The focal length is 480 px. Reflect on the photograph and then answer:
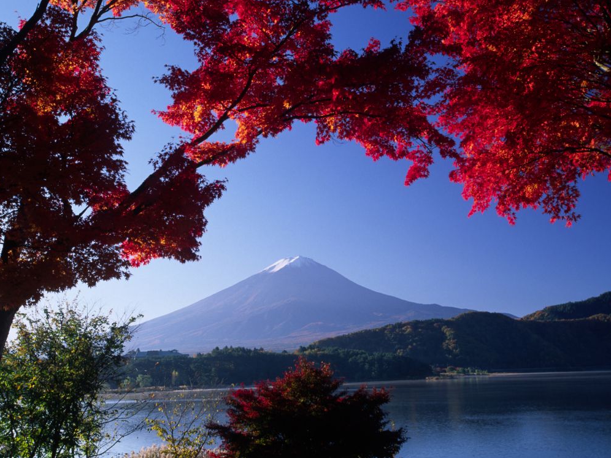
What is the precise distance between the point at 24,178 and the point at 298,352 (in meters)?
53.2

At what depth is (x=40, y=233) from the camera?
444cm

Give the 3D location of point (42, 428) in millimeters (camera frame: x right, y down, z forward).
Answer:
(-3516, 2669, 6339)

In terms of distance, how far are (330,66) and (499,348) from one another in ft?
259

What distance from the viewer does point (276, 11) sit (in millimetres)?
5876

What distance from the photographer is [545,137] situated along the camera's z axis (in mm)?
6662

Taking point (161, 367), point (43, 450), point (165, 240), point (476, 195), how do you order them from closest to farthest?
point (165, 240) < point (43, 450) < point (476, 195) < point (161, 367)

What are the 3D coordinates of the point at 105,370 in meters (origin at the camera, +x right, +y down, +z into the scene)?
(-2.89, 2.04, 6.87)

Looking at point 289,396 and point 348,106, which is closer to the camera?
point 348,106

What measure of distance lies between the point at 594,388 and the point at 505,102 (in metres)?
46.4

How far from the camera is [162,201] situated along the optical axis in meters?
5.14

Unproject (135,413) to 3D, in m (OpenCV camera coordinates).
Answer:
(-2.70, 2.93, 7.57)

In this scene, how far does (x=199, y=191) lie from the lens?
5.40m

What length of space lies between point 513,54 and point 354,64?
2.04 metres

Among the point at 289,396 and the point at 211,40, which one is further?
the point at 289,396

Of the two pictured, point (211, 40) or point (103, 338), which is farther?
point (103, 338)

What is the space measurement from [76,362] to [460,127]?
6559 mm

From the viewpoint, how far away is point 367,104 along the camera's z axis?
19.4 feet

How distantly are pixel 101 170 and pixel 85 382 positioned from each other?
132 inches

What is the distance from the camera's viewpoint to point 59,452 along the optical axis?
21.2 feet

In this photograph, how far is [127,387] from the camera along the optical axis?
370 inches

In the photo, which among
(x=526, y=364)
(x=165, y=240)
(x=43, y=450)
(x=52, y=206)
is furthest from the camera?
(x=526, y=364)

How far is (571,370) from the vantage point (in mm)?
75629
